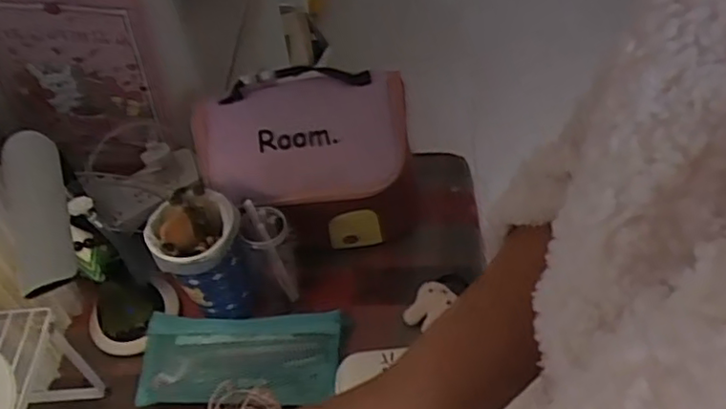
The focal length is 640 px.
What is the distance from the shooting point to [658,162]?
18.1cm

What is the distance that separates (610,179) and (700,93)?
34mm

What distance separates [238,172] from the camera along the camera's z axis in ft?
2.181

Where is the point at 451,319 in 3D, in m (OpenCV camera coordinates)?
(0.044, 0.057, 0.314)

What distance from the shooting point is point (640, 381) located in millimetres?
170

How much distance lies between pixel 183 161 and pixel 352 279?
0.280 metres

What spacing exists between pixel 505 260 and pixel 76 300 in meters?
0.576

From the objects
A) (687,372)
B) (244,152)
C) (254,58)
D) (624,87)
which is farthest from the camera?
(254,58)

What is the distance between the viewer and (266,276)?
0.684 meters

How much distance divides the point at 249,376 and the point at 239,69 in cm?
95.9

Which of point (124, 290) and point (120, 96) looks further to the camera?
point (120, 96)

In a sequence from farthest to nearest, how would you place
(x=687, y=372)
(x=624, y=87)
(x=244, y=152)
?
(x=244, y=152), (x=624, y=87), (x=687, y=372)

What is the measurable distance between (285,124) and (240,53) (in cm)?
84.1

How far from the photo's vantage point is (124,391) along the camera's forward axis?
681mm

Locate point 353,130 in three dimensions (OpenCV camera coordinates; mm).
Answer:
(-10, -78, 669)

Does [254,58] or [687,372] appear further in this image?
[254,58]

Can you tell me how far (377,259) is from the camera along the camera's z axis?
0.763m

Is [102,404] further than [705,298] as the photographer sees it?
Yes

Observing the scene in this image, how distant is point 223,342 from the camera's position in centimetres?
67.4

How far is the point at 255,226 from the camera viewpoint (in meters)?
0.656

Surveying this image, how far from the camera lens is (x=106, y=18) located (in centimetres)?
67.4

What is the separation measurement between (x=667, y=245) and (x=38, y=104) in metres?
0.784

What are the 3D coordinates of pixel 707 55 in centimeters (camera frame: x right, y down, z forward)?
(9.4, -4.1, 17.4)
